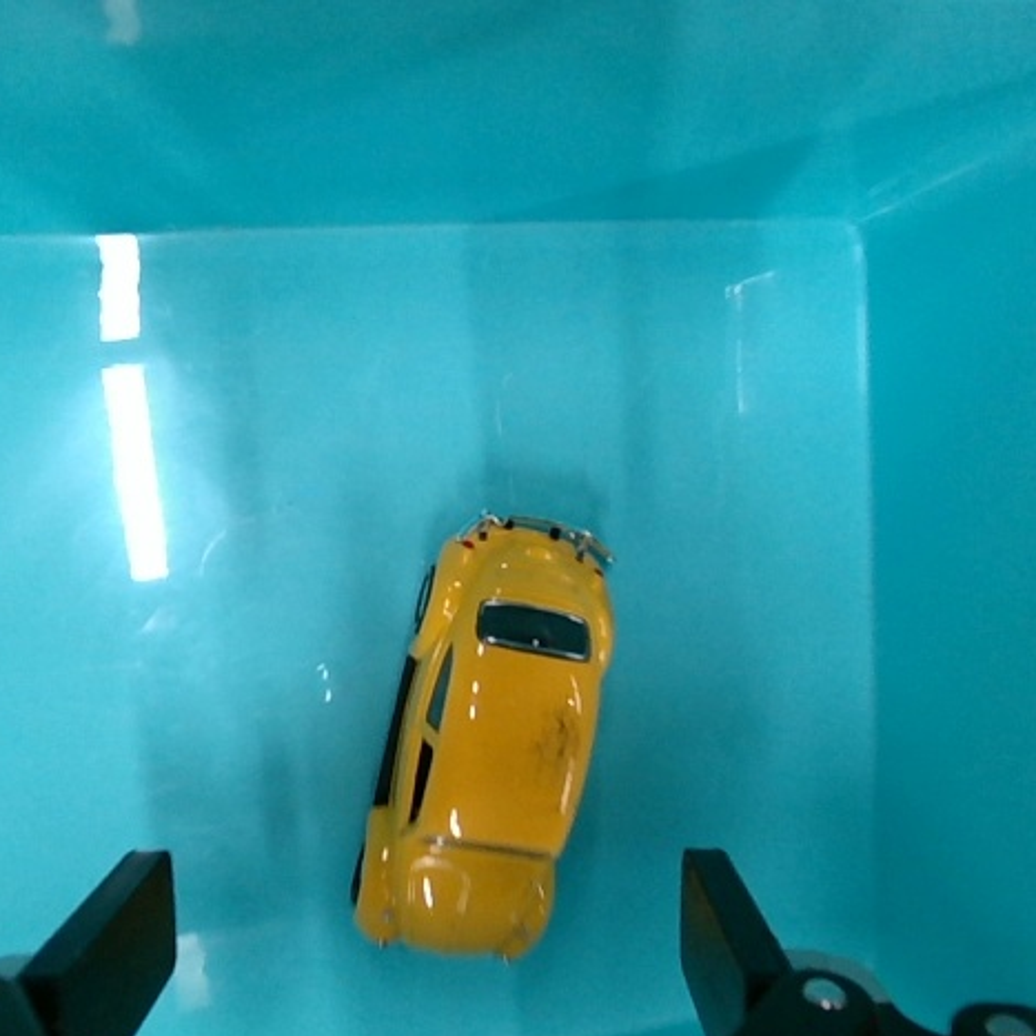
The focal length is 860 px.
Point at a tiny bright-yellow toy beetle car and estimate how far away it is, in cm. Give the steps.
Position in the image: (489, 744)
Edges: (439, 953), (543, 522)
Size in pixels = √((543 - 439)² + (953 - 522)²) = 443 px
Physical size ≈ 9.4 cm
Depth = focal length · physical size / size in pixels = 860 · 9.4 / 443 = 18.2 cm
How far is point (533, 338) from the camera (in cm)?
20.6
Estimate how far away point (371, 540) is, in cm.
20.4
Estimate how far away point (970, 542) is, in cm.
20.2
